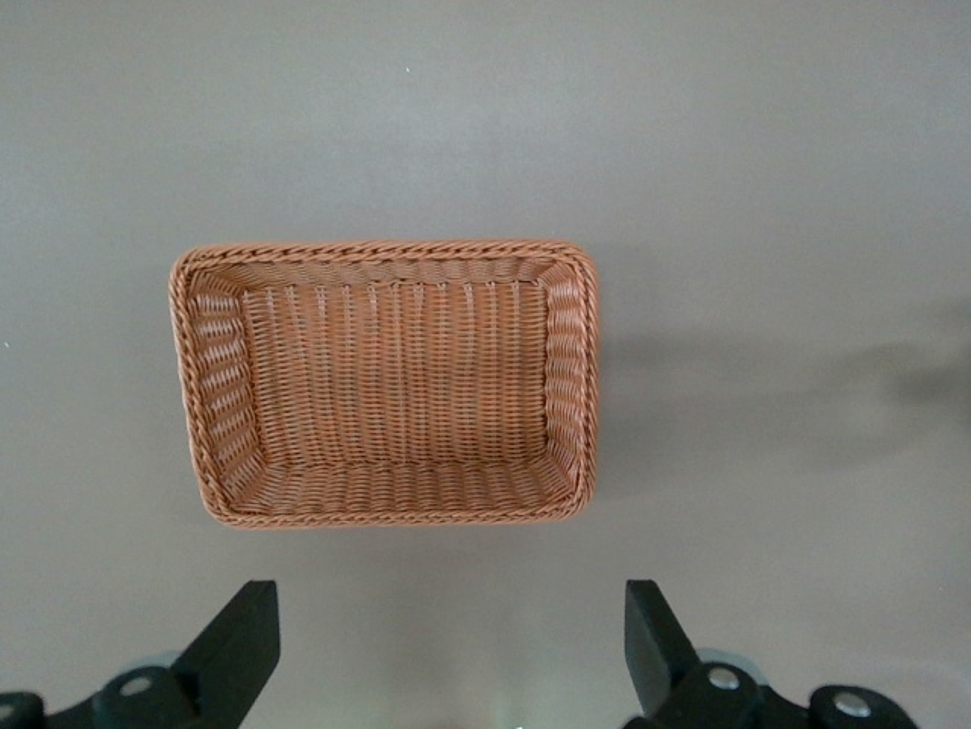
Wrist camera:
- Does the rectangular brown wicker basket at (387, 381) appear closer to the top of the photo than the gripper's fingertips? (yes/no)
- Yes.
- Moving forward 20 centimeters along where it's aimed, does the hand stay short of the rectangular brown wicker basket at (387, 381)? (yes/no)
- yes
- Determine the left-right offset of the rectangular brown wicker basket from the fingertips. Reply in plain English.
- The arm's lateral step to align the jaws with the rectangular brown wicker basket is 8.6 centimeters left.
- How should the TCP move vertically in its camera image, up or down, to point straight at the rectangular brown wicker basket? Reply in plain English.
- In the camera picture, the vertical way to aim at the rectangular brown wicker basket is up.
